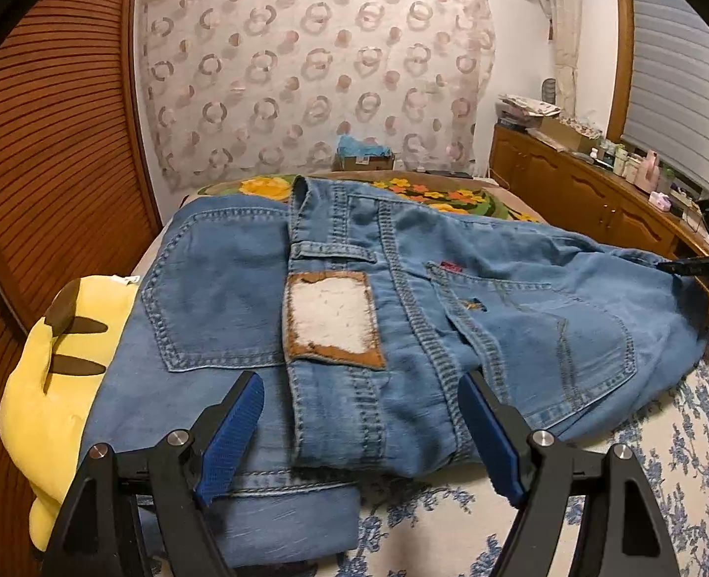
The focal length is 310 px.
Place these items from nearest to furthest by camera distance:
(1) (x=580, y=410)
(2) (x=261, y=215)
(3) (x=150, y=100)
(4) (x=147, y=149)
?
(1) (x=580, y=410), (2) (x=261, y=215), (3) (x=150, y=100), (4) (x=147, y=149)

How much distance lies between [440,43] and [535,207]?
1.20m

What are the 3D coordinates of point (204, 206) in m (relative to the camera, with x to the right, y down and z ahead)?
(-0.123, -0.068, 0.225)

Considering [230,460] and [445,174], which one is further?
[445,174]

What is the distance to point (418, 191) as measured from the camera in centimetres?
117.6

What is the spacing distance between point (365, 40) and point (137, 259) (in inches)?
65.08

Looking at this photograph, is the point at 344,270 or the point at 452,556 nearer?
the point at 452,556

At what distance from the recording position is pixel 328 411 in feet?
0.38

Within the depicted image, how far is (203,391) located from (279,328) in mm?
58

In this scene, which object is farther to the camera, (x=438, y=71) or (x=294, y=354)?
(x=438, y=71)

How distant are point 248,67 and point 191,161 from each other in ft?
2.20

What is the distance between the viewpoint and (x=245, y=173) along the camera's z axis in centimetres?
174.2

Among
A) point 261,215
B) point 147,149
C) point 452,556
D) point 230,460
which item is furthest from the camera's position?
point 147,149

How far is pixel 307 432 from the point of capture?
0.11 metres

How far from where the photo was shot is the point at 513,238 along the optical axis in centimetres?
27.7

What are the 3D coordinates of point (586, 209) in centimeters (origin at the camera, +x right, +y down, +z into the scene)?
(121.0, -42.5, 123.5)

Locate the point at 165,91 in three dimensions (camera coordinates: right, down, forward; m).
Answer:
(-1.115, -1.169, 1.282)

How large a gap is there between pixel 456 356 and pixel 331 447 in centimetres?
7.9

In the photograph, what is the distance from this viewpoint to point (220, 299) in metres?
0.19

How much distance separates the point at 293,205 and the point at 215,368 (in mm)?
119

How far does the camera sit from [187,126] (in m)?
1.46

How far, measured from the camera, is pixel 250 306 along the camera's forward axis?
184 mm

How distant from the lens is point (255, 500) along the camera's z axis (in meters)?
0.09
